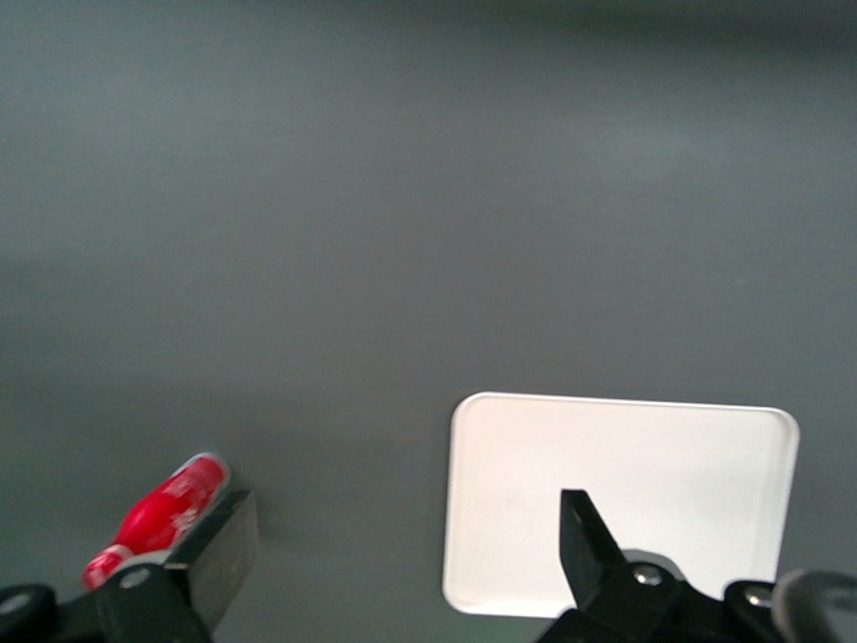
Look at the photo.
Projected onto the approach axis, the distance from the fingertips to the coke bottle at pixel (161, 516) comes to 29.3 centimetres.
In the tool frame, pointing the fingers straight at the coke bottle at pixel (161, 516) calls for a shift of 24.2 centimetres to the left and 16.3 centimetres down.
